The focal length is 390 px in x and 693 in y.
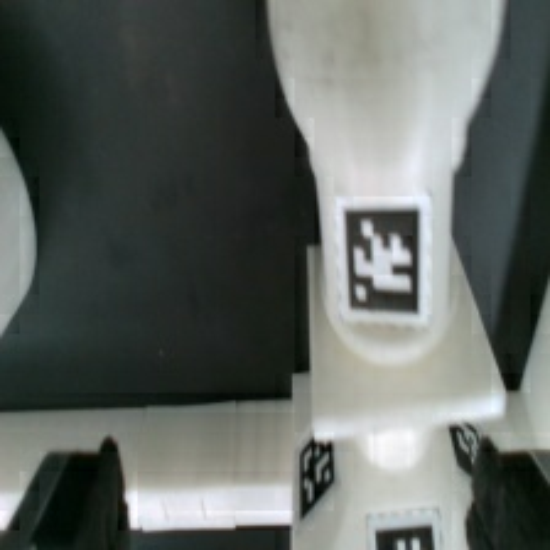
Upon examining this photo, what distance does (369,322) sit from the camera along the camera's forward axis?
0.389 ft

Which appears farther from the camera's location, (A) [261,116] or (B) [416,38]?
(A) [261,116]

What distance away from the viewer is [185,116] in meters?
0.154

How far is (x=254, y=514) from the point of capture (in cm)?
20.0

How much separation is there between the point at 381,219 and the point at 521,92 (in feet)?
0.267

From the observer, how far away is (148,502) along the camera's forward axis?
7.84 inches

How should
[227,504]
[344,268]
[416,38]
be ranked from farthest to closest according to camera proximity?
[227,504] > [344,268] > [416,38]

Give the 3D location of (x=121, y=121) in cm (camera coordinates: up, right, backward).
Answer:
(3.4, -6.3, -15.5)

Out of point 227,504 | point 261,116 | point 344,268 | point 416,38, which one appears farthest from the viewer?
point 227,504

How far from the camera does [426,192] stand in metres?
0.100

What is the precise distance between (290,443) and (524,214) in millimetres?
123

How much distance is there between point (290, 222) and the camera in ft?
0.562

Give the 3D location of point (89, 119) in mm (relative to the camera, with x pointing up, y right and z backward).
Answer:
(34, -76, -156)

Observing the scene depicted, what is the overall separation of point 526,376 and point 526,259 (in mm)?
44

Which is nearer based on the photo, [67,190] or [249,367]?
[67,190]

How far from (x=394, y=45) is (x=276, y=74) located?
0.239 feet

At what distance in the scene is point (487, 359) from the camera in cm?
11.7

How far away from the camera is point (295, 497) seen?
0.556 feet

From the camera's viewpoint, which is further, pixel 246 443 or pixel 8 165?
pixel 246 443

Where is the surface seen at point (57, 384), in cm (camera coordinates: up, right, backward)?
(-3.5, -12.3, -21.6)

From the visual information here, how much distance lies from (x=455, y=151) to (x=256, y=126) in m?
0.079

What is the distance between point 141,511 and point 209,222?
0.097 metres

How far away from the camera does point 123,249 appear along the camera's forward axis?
179 millimetres
